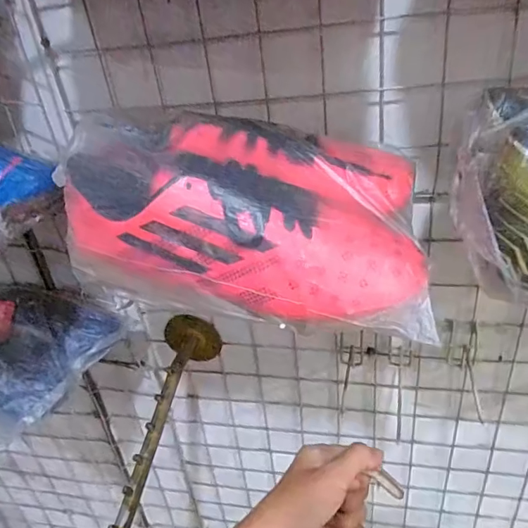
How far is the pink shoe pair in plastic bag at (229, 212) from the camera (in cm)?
35.3
